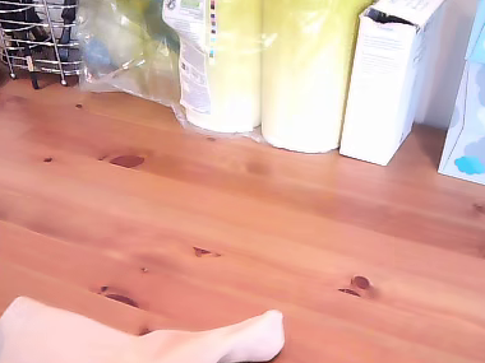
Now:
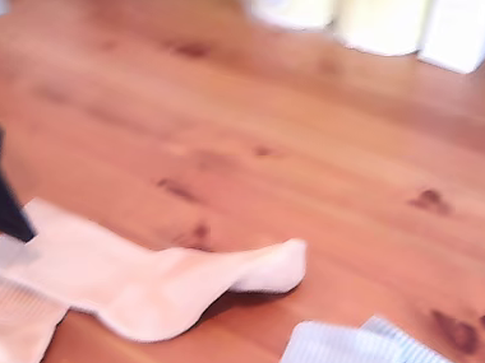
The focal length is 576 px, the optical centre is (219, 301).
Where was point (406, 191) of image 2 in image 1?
[337, 279]
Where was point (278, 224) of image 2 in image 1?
[220, 321]
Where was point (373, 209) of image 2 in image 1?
[308, 299]
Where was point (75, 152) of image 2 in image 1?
[18, 264]
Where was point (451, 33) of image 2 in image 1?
[363, 131]
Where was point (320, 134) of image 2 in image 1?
[254, 230]
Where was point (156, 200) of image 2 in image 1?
[99, 306]
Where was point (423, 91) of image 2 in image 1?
[344, 184]
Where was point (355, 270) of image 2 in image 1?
[296, 360]
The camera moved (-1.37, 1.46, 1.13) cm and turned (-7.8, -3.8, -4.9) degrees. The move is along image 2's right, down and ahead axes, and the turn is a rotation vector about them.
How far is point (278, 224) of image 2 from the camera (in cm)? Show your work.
Match in image 1: (220, 321)
Lens distortion: small
Corrected for the turn = (220, 321) rotated by (7.8, 3.8, 4.9) degrees = (260, 244)
Disparity in y = 244 - 224 = 20 px
Pixels from centre = 244 - 301 = -57 px
Depth = (focal length * move down - pixels from centre * move ahead) / disparity = (576 * 1.46 - (-57) * 1.13) / 20 = (840.96 - (-64.41)) / 20 = 905.37 / 20 = 45.3 cm
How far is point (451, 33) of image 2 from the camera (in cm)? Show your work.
Match in image 1: (363, 131)
Lens distortion: small
Corrected for the turn = (363, 131) rotated by (7.8, 3.8, 4.9) degrees = (432, 53)
Disparity in y = 53 - 33 = 20 px
Pixels from centre = 53 - 301 = -248 px
Depth = (focal length * move down - pixels from centre * move ahead) / disparity = (576 * 1.46 - (-248) * 1.13) / 20 = (840.96 - (-280.24)) / 20 = 1121.2 / 20 = 56.1 cm
